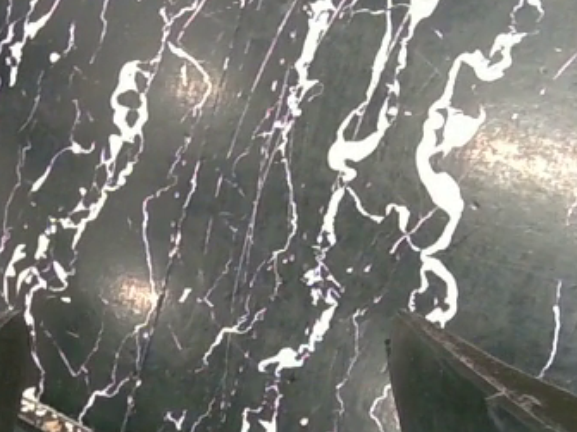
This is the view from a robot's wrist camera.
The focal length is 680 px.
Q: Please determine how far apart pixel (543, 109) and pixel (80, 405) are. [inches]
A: I get 10.8 inches.
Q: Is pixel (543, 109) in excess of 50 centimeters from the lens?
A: No.
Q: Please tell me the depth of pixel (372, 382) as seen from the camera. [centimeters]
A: 30.6 centimeters or so.
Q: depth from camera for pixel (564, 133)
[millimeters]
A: About 286 millimeters from the camera.
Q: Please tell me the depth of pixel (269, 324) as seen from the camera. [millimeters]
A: That's 326 millimeters.
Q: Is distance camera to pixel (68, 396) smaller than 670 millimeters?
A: Yes.
